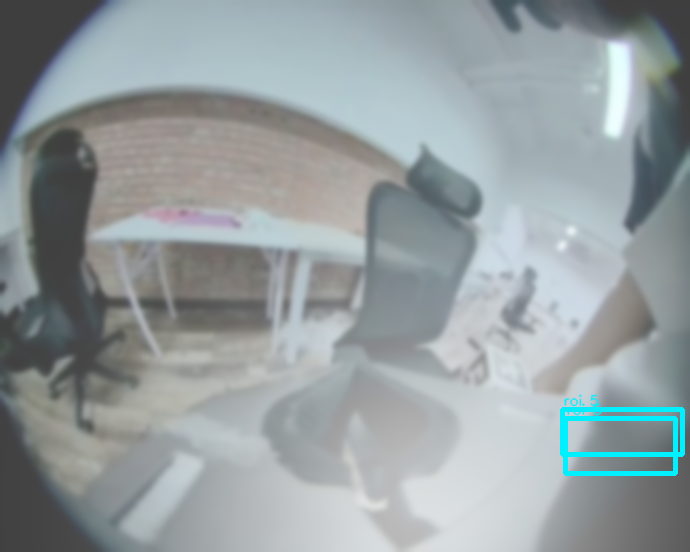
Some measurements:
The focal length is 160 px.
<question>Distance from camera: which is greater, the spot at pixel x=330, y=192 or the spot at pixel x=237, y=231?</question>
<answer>The spot at pixel x=330, y=192 is the farther one.</answer>
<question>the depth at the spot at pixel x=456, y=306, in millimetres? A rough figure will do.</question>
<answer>That's 2675mm.</answer>
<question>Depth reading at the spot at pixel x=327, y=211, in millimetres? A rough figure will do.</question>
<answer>Depth: 1107mm.</answer>
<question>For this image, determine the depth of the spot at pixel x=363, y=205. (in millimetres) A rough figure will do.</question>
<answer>Approximately 1213mm.</answer>
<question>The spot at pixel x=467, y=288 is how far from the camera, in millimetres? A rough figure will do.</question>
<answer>Around 1060mm.</answer>
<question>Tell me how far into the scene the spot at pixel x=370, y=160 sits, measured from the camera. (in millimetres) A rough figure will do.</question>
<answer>About 1035mm.</answer>
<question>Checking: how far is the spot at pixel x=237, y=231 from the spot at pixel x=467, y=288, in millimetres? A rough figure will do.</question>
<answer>I get 1403mm.</answer>
